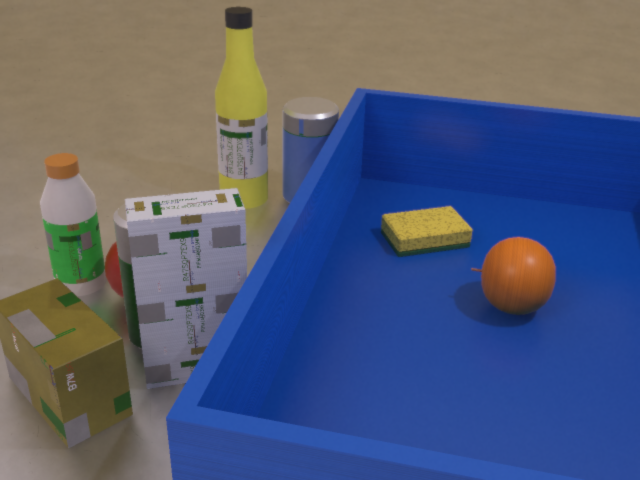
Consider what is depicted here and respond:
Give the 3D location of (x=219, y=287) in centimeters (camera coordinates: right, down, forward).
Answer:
(-8.1, 3.8, 61.7)

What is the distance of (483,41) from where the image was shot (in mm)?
1569

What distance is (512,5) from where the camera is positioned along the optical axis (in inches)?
72.31

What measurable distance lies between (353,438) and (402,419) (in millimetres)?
188

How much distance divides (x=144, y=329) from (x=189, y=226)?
100 millimetres

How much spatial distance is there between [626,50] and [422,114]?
0.807 meters

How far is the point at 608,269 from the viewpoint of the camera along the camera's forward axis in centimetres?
82.7

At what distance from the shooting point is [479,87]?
132.8 centimetres

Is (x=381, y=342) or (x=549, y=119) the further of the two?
(x=549, y=119)

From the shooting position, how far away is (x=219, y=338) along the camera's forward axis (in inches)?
20.50

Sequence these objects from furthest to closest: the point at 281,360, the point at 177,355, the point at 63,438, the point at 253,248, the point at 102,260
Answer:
the point at 253,248 > the point at 102,260 > the point at 281,360 > the point at 177,355 > the point at 63,438

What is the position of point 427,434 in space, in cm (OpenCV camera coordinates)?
(8.6, 15.5, 60.9)

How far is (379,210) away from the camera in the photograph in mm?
928

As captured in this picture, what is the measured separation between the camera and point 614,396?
0.653 m

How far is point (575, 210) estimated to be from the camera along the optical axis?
3.087 ft

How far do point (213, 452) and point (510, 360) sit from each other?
0.330 meters

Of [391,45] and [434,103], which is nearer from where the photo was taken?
[434,103]
